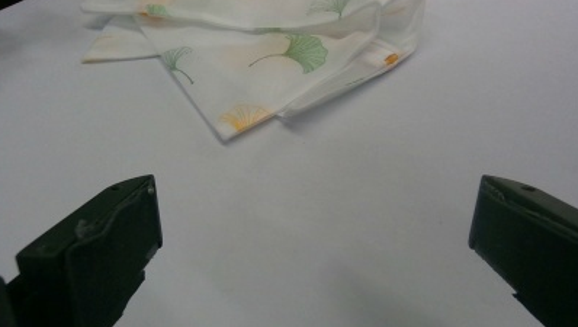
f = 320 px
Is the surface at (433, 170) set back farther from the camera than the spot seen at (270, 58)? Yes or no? no
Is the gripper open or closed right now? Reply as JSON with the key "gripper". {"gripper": "open"}
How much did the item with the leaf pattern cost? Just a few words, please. Can't tell from the photo.
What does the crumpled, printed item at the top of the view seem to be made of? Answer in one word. Fabric
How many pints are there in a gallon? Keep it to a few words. Eight pints.
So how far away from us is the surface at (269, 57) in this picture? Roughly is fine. 26 cm
